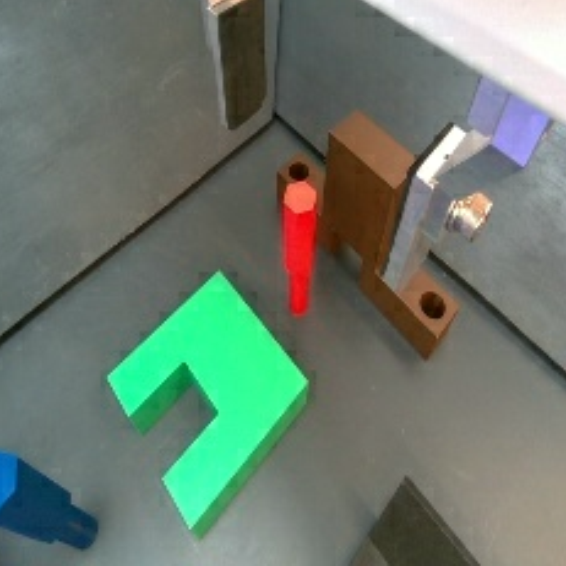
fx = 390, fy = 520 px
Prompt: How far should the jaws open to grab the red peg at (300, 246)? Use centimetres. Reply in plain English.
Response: The span of the red peg at (300, 246) from edge to edge is 1.9 cm.

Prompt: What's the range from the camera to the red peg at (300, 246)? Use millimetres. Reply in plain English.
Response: In this image, the depth of the red peg at (300, 246) is roughly 263 mm.

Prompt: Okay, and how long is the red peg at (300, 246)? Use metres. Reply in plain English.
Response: The longest visible dimension of the red peg at (300, 246) is 0.099 m.

